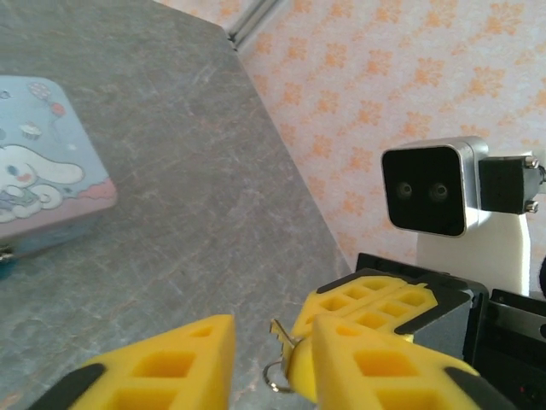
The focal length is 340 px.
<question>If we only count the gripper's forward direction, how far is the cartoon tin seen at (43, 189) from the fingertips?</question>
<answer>Around 156 millimetres to go.</answer>
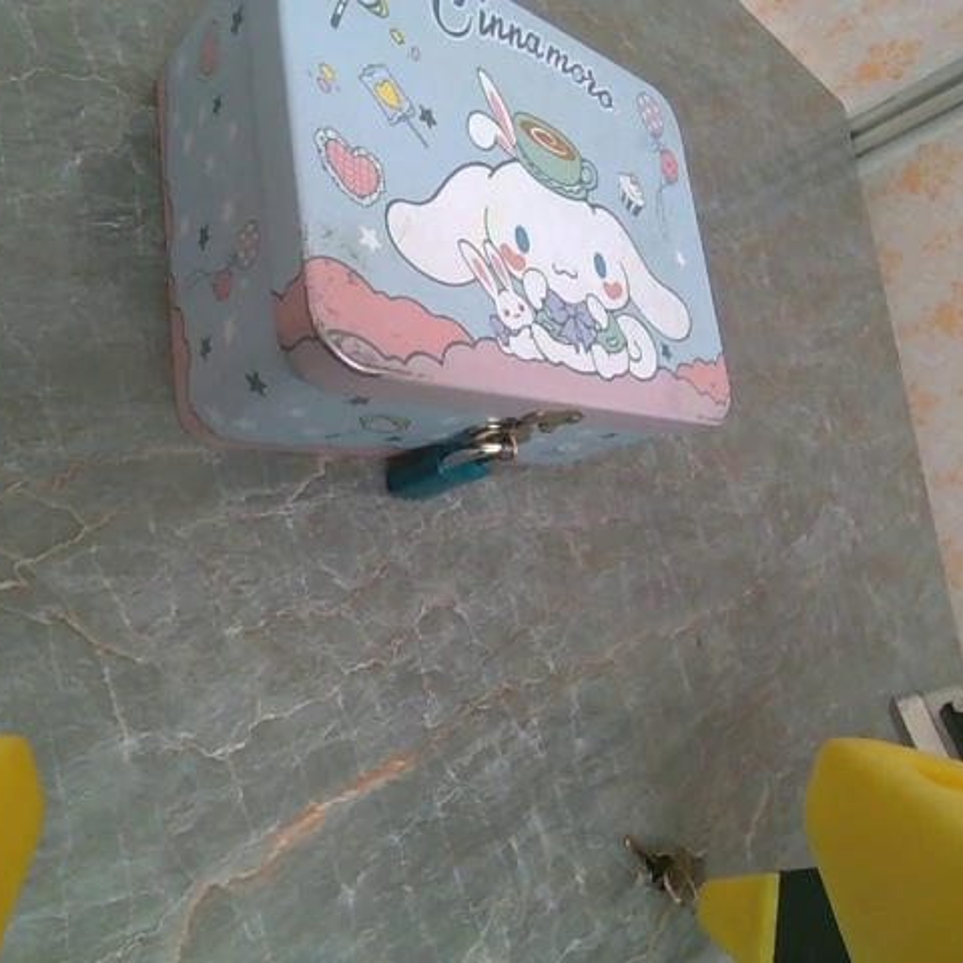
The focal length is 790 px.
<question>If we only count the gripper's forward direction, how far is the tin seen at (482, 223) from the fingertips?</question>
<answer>Around 146 millimetres to go.</answer>
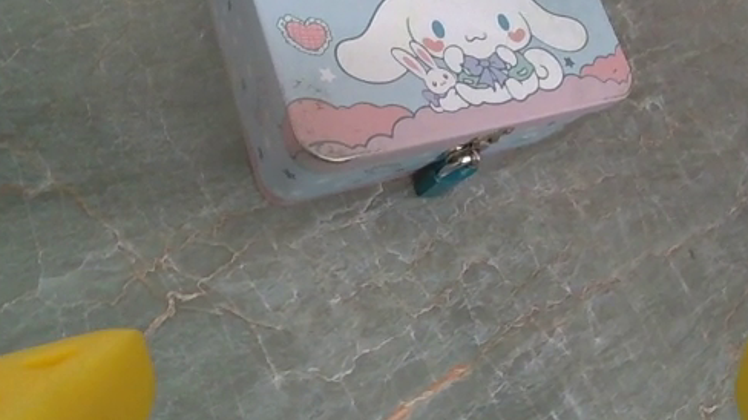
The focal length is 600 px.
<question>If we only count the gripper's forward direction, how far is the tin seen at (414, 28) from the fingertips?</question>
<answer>Around 170 millimetres to go.</answer>
